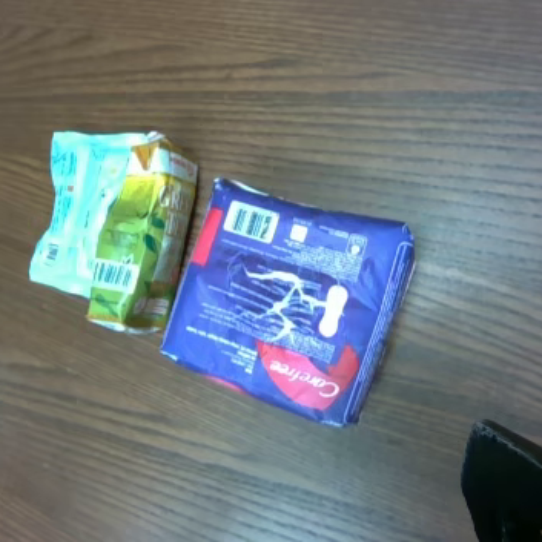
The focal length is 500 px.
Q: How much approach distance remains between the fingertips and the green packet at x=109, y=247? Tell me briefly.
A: 9.7 inches along the approach axis.
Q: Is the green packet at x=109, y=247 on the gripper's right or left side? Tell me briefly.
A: Left.
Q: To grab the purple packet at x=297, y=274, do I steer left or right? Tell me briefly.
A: Right!
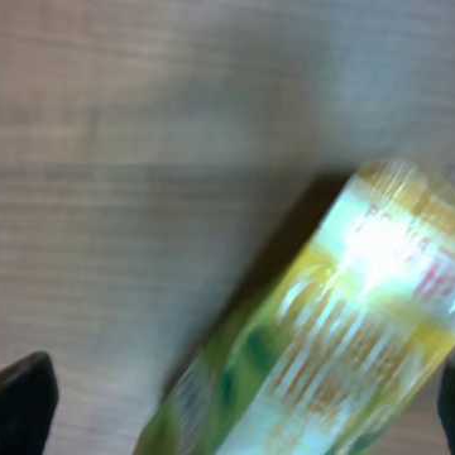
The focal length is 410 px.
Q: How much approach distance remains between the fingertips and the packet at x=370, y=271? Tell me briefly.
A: 0.9 inches along the approach axis.
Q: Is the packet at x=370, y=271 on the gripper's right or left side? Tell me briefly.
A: Right.
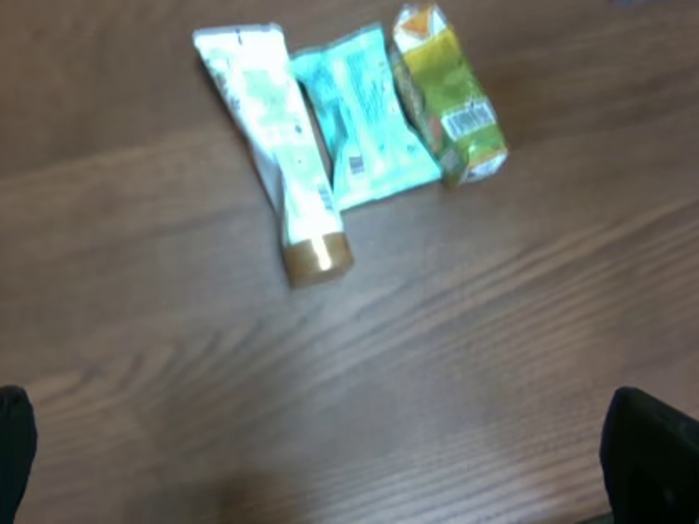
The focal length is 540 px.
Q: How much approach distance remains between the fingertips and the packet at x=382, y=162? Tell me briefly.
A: 12.8 inches along the approach axis.
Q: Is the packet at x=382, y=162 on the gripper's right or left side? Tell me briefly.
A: Right.
